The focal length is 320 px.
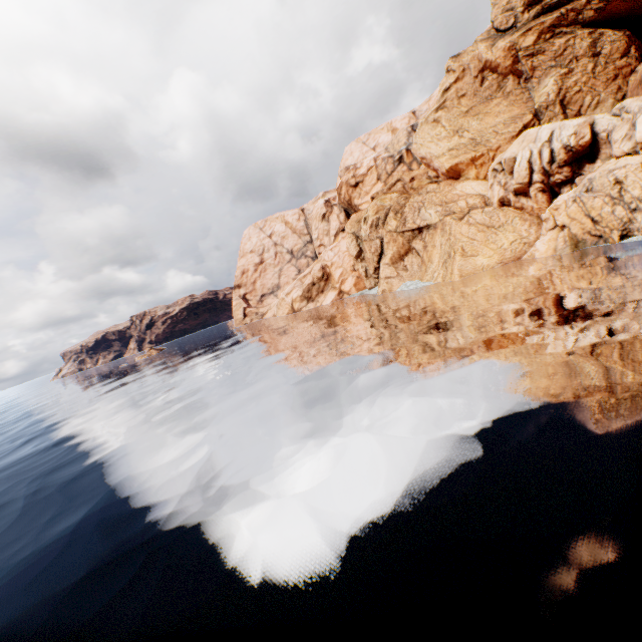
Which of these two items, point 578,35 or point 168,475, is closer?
point 168,475

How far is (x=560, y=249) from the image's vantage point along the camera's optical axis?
105 ft

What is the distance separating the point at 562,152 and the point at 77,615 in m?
48.8

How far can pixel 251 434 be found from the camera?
49.7 ft

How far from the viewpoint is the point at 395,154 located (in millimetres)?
65938

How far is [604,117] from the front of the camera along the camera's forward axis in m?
32.8

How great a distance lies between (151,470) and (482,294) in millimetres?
26096

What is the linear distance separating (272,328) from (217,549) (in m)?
46.5

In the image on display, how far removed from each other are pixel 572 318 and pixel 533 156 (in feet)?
98.4

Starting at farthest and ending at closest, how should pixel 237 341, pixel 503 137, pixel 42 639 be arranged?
pixel 237 341 > pixel 503 137 > pixel 42 639

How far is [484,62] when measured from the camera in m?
40.7

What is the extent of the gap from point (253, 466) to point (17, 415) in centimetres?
6859

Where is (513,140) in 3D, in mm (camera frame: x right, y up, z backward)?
(24854, 23296, -41531)

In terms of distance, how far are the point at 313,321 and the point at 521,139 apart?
3380 centimetres

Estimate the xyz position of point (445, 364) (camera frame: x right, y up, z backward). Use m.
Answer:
(5.98, -2.09, -15.37)

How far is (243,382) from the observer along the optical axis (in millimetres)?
25156

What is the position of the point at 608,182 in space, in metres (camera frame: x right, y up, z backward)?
(25.38, 12.27, -28.34)

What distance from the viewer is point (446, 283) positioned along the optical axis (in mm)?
38406

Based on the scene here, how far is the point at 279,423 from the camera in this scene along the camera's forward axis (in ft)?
50.1

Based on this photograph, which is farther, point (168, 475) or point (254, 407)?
point (254, 407)

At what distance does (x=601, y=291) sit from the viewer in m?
17.9

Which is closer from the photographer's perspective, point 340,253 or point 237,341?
point 237,341

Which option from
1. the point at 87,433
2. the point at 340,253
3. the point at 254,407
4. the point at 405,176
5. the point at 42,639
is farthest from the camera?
the point at 340,253
